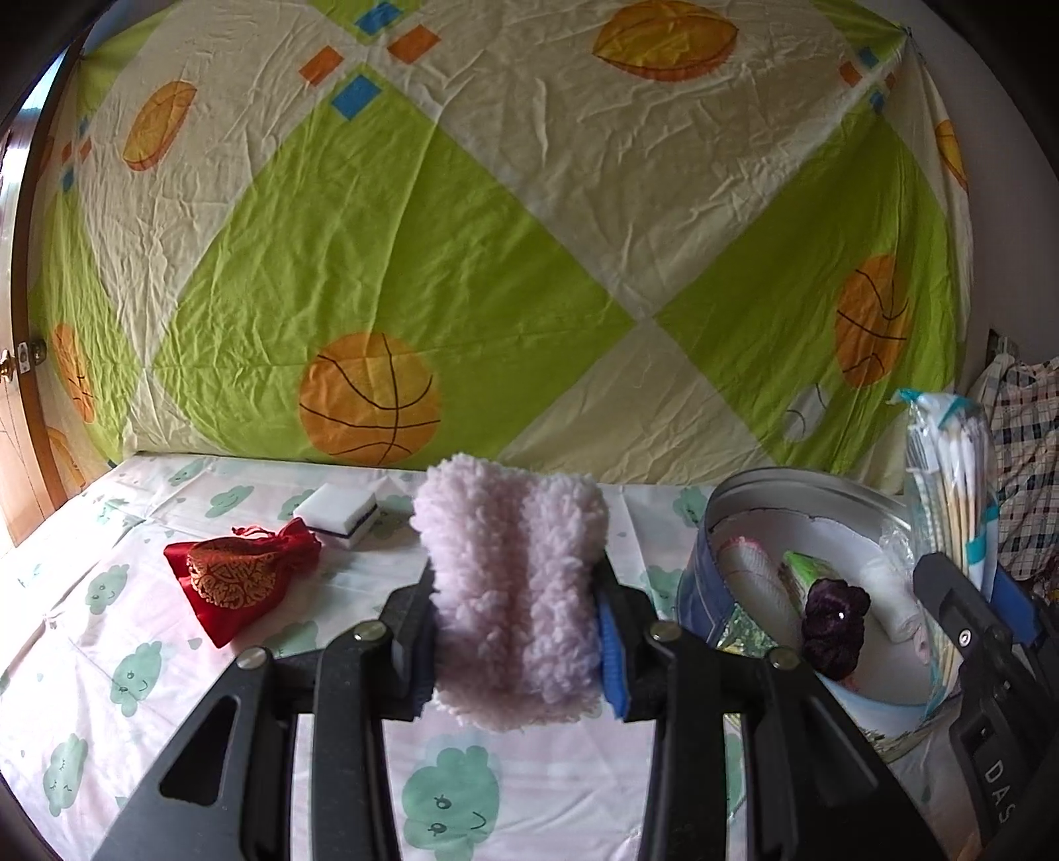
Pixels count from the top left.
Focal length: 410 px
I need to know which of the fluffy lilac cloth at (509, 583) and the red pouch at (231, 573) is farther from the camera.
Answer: red pouch
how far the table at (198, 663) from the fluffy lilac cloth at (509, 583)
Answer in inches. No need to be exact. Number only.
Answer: 9
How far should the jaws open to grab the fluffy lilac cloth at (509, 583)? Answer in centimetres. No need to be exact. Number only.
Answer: 4
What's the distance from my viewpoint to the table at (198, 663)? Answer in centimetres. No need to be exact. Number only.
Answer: 17
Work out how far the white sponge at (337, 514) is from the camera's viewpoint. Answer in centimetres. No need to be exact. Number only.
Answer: 30
